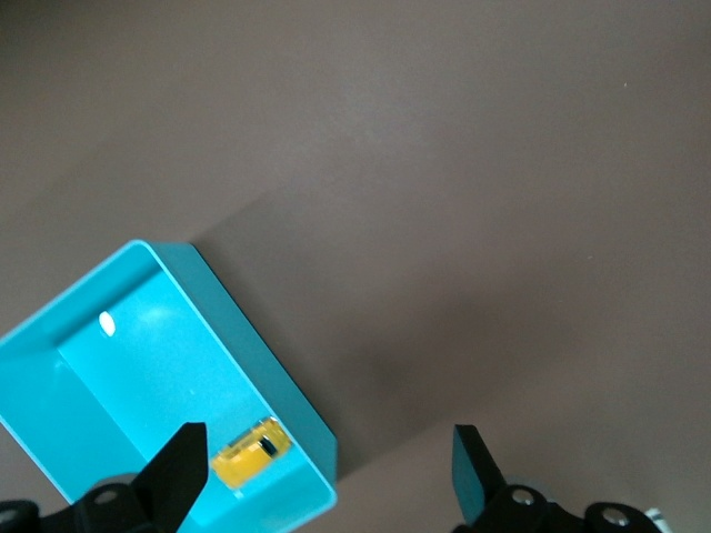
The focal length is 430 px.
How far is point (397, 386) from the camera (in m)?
0.51
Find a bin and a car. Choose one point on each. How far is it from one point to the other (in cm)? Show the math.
Bin: pixel (261, 362), depth ≈ 46.3 cm
Car: pixel (250, 451), depth ≈ 49.3 cm
Difference in the image plane ≈ 11.1 cm
Depth difference = 49.3 − 46.3 = 3.0 cm
Total distance = √(difference in the image plane² + depth difference²) = √(11.1² + 3.0²) = 11.5 cm
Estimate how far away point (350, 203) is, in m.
0.47
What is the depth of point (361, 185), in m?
0.47
